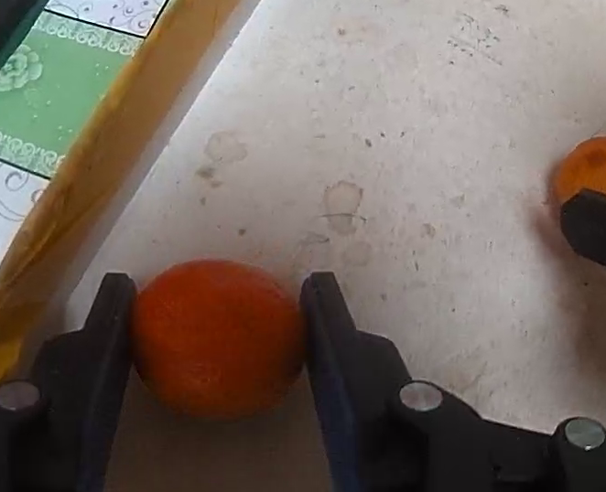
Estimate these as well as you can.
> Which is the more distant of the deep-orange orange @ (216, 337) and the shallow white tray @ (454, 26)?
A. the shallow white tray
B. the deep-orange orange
A. the shallow white tray
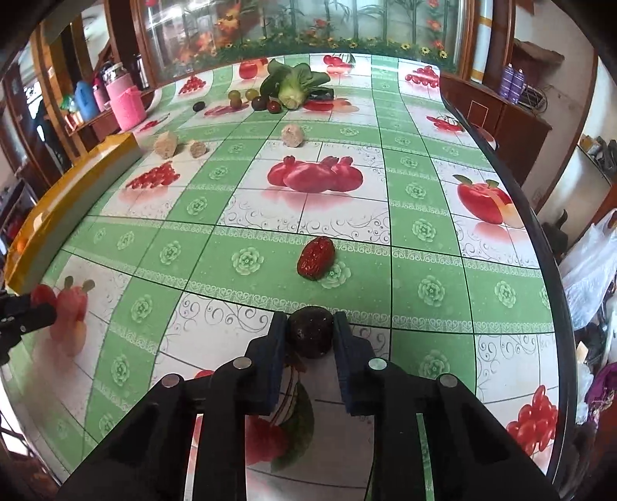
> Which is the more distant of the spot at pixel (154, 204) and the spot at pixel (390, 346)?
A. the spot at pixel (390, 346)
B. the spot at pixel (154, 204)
B. the spot at pixel (154, 204)
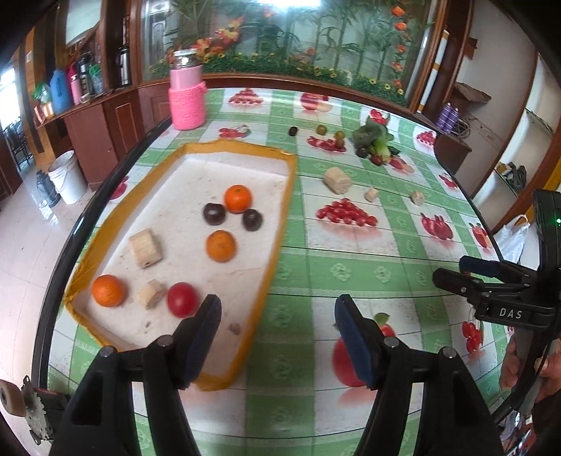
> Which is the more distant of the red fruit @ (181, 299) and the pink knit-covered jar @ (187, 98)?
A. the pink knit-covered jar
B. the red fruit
A. the pink knit-covered jar
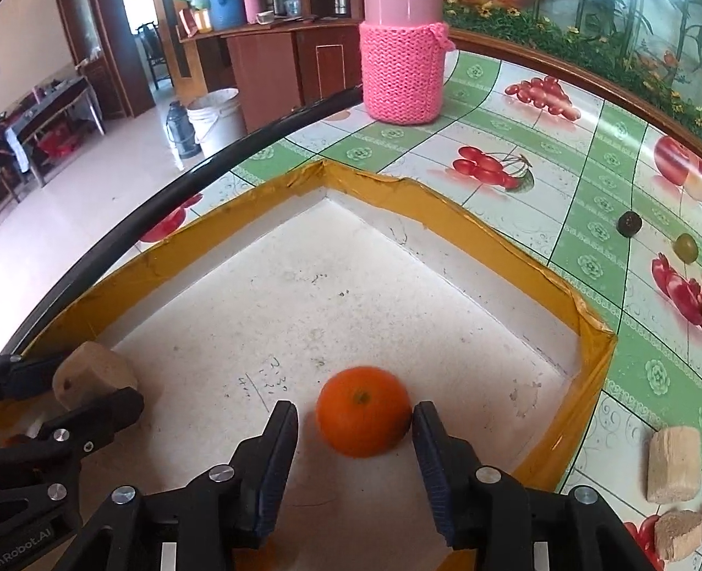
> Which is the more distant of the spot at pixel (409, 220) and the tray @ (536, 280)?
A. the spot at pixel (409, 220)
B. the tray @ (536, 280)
A. the spot at pixel (409, 220)
